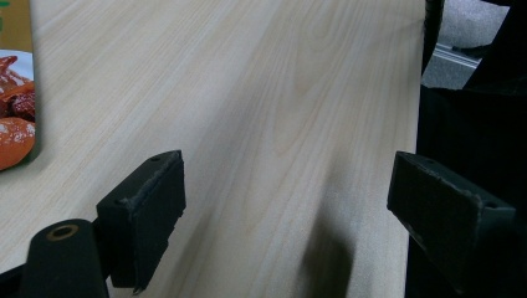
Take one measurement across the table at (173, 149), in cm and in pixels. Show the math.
Actual size ≈ 19.2 cm
Opposite edges: (36, 149), (414, 149)
Apparent size = 414 - 36 = 378 px
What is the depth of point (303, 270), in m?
0.113
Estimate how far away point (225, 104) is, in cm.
14.9
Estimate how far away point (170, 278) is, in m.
0.106
